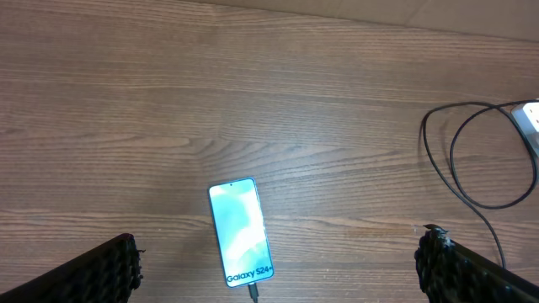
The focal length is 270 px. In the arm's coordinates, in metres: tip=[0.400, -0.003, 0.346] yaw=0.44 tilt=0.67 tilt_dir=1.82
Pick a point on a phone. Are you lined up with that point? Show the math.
Phone: pixel (234, 202)
Going straight down, the gripper lands at: (235, 215)
Offset right in the image ≈ -0.001 m
Offset up in the image ≈ 0.021 m
Image right, in the arm's axes = (cos(yaw), sin(yaw)) = (cos(0.44), sin(0.44)) = (0.905, 0.426)
Image up, in the arm's axes = (-sin(yaw), cos(yaw)) = (-0.426, 0.905)
Move = offset right × image right + offset up × image up = -0.001 × (0.905, 0.426) + 0.021 × (-0.426, 0.905) = (-0.010, 0.019) m
New position = tip + move = (0.400, -0.003) + (-0.010, 0.019) = (0.390, 0.016) m
Length of the move = √((-0.010)² + 0.019²) = 0.021 m
Lined up (within 0.02 m)? 0.021 ≥ 0.02, so no
